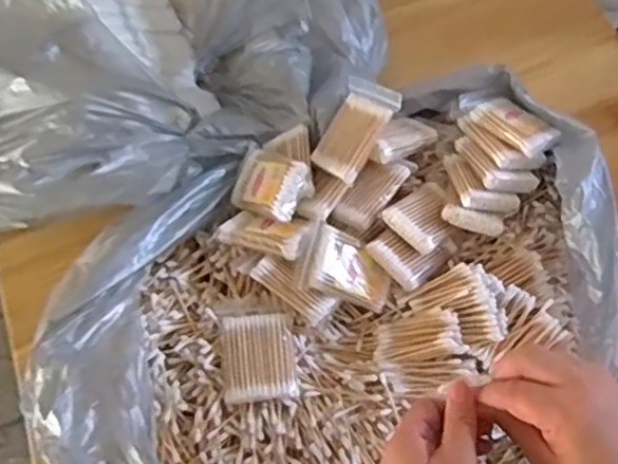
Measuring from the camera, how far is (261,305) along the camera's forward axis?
634 mm

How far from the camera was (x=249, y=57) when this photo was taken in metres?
0.711

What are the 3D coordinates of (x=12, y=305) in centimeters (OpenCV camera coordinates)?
(-29.6, 7.9, 78.2)

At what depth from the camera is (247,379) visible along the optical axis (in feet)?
1.931

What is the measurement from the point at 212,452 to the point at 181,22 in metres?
0.468

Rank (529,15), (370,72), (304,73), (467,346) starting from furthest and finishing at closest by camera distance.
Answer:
(529,15), (370,72), (304,73), (467,346)

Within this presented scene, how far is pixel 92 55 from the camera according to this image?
28.98 inches

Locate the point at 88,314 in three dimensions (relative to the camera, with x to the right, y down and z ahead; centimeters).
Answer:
(-17.0, 6.7, 59.1)

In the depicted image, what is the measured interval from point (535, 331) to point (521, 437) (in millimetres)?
177

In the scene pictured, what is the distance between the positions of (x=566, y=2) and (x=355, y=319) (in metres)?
0.556

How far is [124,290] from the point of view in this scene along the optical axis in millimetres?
609

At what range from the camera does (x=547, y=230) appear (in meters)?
0.623

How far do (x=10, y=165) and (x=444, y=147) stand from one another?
0.368 m

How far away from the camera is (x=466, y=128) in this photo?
25.45 inches

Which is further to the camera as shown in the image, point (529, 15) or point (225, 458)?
point (529, 15)

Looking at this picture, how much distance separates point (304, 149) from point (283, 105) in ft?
0.163

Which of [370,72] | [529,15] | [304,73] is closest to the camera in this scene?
[304,73]

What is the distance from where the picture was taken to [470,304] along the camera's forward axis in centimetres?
57.1

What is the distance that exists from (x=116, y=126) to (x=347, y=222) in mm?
205

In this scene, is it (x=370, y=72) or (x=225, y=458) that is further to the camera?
(x=370, y=72)

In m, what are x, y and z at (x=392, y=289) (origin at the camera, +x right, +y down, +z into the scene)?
(0.078, 0.052, 0.629)

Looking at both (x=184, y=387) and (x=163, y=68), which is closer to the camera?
(x=184, y=387)

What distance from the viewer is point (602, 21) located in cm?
88.6
